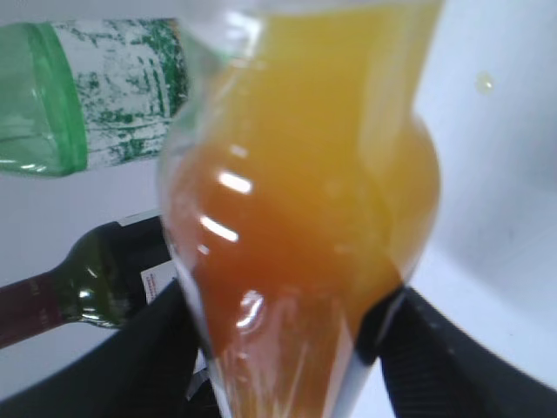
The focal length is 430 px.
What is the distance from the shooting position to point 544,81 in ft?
0.548

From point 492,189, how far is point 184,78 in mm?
143

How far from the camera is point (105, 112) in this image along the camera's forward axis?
0.158 m

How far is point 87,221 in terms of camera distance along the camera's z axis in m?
0.399

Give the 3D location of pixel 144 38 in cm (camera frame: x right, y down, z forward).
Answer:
(-5.2, -6.1, 16.8)

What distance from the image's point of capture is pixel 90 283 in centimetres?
22.5

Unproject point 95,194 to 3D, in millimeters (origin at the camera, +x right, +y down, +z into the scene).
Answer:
(-166, 0, 391)

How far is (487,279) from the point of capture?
20.9 cm

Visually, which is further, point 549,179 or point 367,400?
point 367,400

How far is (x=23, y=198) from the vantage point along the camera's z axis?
35.5cm

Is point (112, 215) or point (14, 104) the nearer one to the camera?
point (14, 104)

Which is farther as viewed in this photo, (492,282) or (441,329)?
(492,282)

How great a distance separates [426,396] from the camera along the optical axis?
0.280ft

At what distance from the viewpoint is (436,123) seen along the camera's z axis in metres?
0.210

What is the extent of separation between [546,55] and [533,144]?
35mm

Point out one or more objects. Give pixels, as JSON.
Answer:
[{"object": "NFC orange juice bottle", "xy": [305, 209]}]

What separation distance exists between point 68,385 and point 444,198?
0.191 m

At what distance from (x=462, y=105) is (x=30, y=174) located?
0.613 feet
